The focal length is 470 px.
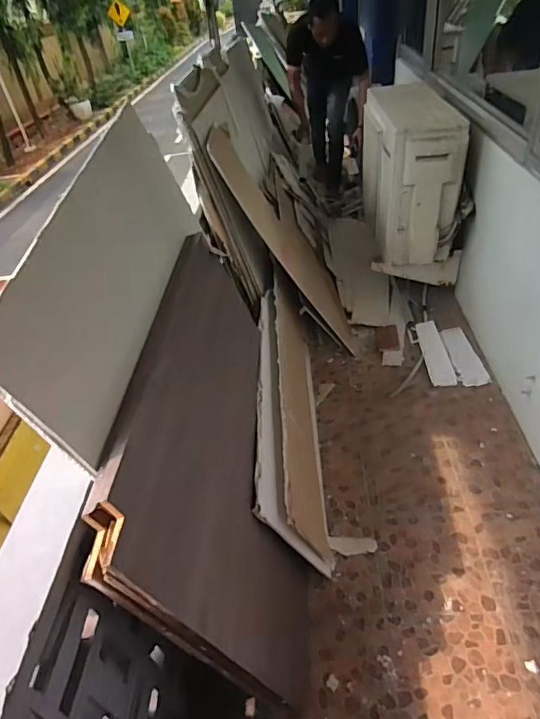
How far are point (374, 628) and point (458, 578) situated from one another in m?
0.321

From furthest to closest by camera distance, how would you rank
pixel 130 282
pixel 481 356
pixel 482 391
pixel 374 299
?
pixel 374 299 > pixel 481 356 > pixel 482 391 > pixel 130 282

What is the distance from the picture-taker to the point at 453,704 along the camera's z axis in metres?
1.261

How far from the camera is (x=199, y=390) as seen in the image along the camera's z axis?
1.277 meters

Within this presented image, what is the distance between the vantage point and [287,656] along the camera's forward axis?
125.8 cm

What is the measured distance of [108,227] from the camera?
122.2 cm

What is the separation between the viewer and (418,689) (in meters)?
1.301

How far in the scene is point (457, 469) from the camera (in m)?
1.829

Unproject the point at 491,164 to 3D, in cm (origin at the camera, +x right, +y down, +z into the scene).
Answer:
(95.6, -84.1, 204.6)

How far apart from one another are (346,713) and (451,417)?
1165 millimetres

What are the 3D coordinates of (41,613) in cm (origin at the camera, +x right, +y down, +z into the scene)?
(-35.0, 39.0, 72.6)

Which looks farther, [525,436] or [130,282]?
[525,436]

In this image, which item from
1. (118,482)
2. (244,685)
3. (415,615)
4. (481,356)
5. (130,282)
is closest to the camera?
(118,482)

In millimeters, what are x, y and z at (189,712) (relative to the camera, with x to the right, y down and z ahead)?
(-214, 942, 1260)

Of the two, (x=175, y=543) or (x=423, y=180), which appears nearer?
(x=175, y=543)

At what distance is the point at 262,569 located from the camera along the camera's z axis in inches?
49.37

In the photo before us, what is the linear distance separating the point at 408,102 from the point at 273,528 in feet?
6.027

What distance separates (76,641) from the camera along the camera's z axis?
0.825 m

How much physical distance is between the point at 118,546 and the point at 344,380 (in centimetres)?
163.7

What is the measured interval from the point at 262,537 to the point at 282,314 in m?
1.049

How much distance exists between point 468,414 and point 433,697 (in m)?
1.063

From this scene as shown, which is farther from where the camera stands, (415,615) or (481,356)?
(481,356)

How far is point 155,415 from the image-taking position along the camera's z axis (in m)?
1.030
